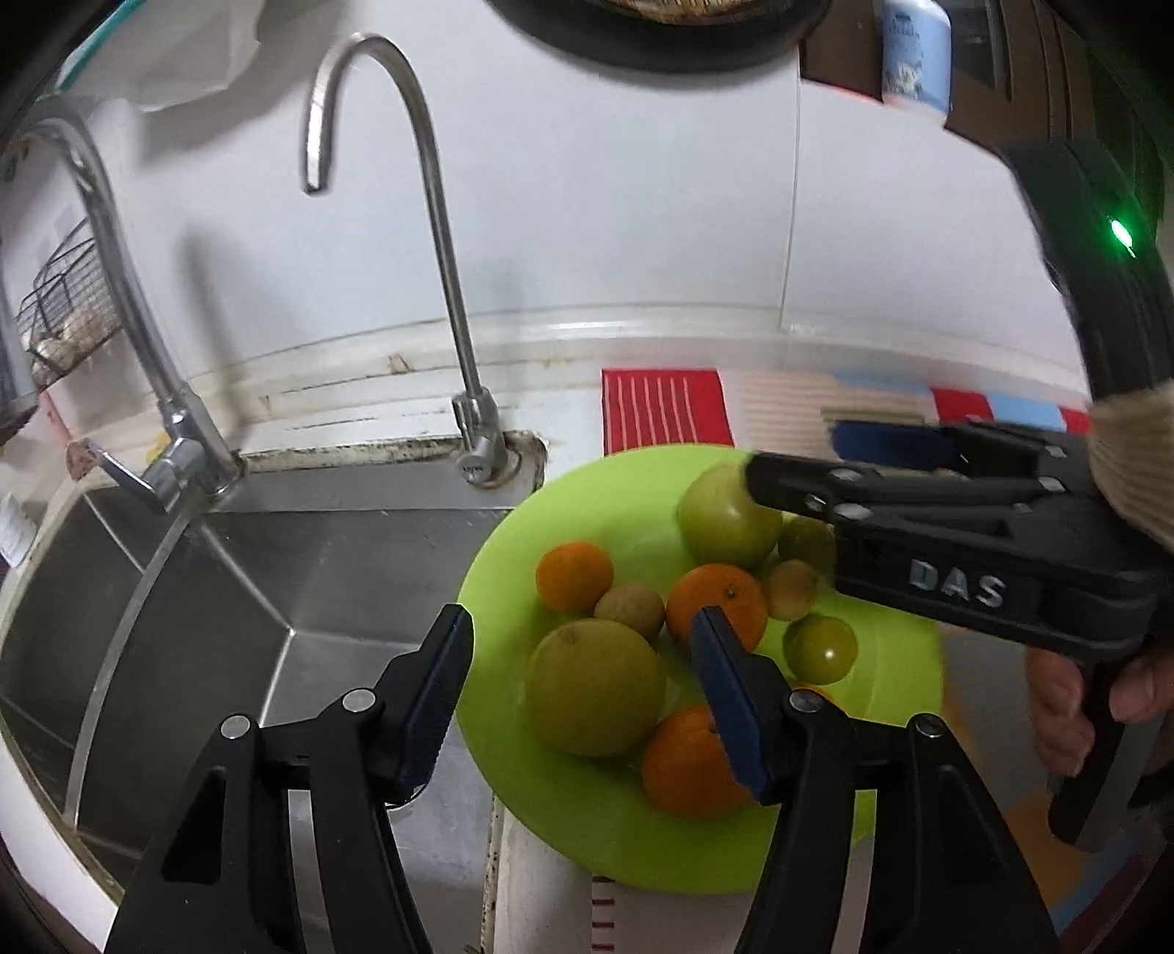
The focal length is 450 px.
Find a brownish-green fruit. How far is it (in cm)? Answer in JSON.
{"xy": [633, 604], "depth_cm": 17.0}
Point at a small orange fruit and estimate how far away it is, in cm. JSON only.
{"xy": [687, 776], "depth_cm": 11.5}
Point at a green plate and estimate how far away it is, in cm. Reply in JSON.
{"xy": [588, 809], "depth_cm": 12.4}
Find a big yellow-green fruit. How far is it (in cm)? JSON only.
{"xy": [593, 677], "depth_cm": 13.0}
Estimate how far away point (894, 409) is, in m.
0.294
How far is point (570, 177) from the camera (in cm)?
24.2
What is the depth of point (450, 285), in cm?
20.9
